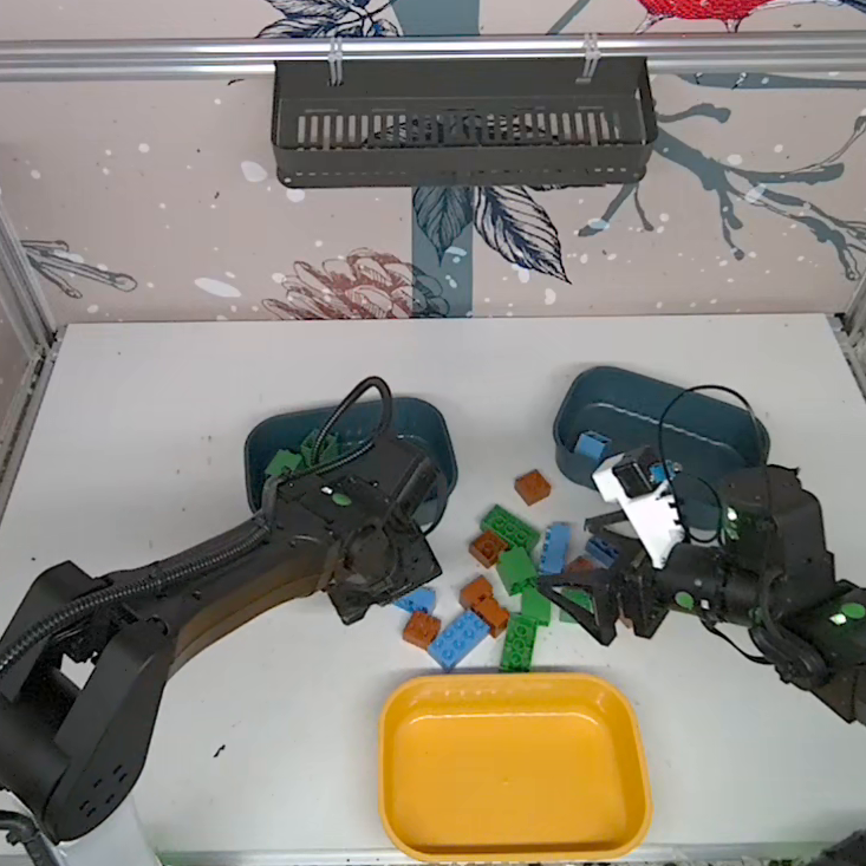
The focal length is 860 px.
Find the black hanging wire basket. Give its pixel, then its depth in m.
(402, 123), 1.100 m
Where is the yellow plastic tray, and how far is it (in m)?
(477, 767), 0.845 m
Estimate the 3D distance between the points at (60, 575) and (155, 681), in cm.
8.5
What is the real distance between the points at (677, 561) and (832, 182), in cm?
67.7
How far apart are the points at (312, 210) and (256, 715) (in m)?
0.644
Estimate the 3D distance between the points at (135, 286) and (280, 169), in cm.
41.4
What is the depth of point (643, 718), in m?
0.882
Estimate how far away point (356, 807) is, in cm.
82.5
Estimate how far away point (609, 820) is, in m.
0.813
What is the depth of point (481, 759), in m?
0.847
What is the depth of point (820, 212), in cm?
116.4
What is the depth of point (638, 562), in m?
0.694
